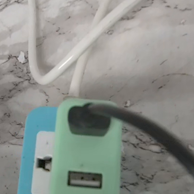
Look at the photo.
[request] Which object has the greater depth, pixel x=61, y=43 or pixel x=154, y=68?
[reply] pixel x=61, y=43
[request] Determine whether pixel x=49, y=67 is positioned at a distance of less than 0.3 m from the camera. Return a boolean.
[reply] true
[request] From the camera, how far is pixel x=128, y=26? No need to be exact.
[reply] about 0.20 m
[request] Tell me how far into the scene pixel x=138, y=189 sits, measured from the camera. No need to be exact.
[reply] about 0.15 m
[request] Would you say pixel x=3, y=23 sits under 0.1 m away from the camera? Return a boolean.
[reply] false
